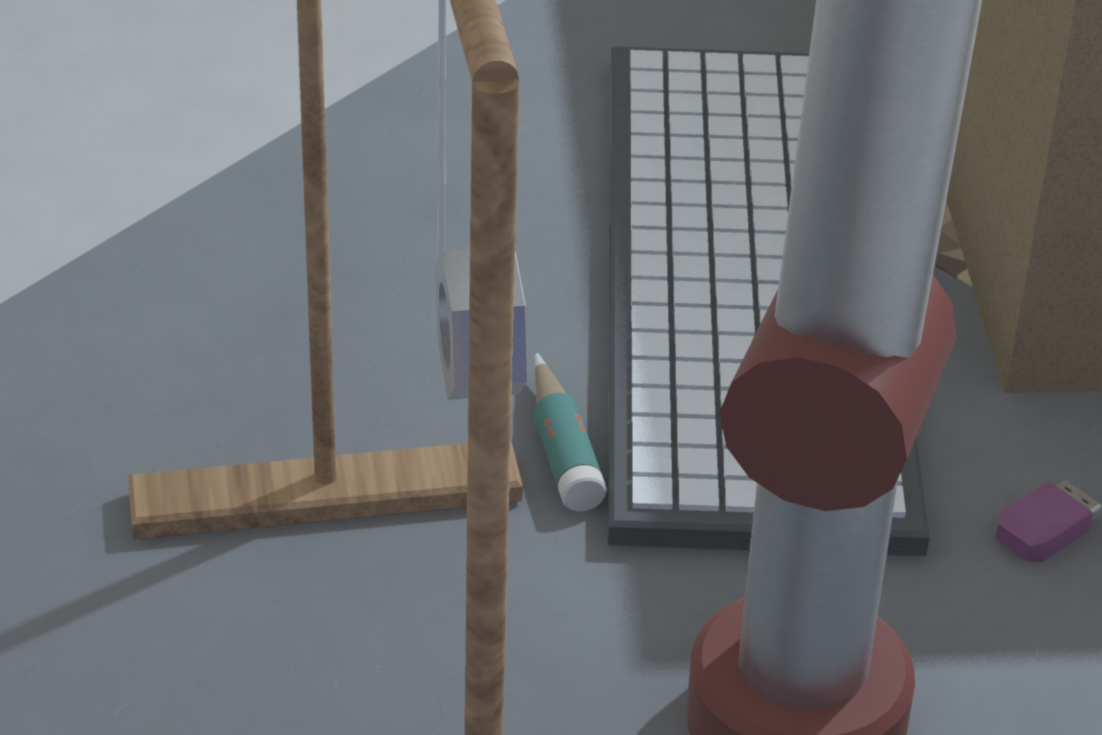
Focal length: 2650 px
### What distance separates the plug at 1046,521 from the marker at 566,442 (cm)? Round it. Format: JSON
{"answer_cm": 20}

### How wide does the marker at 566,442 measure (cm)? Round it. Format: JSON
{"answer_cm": 2}

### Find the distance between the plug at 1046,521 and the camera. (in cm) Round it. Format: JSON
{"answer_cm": 108}

